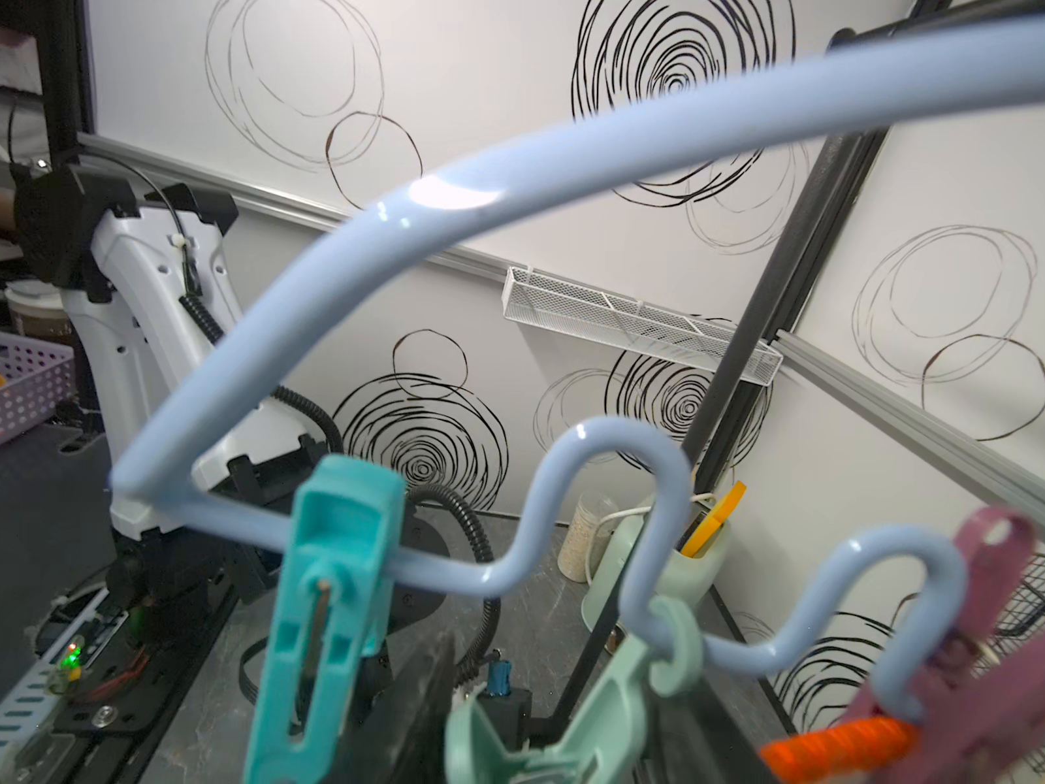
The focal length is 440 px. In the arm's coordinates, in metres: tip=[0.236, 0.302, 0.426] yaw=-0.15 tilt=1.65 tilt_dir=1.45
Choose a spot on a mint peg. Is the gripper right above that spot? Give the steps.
Mint peg: pixel (600, 706)
Spot straight below the gripper: (552, 640)
Error right in the picture ≈ 0.012 m
Error up in the picture ≈ -0.006 m
Picture right, in the arm's axes = (cos(yaw), sin(yaw)) = (cos(-0.15), sin(-0.15)) = (0.989, -0.149)
Picture up, in the arm's axes = (-sin(yaw), cos(yaw)) = (0.149, 0.989)
Move = error right × picture right + error up × picture up = 0.012 × (0.989, -0.149) + (-0.006) × (0.149, 0.989) = (0.011, -0.008) m
New position = tip + move = (0.236, 0.302) + (0.011, -0.008) = (0.247, 0.294) m
Distance to move = √(0.011² + (-0.008)²) = 0.014 m
Lined up (within 0.02 m)? 0.014 < 0.02, so yes
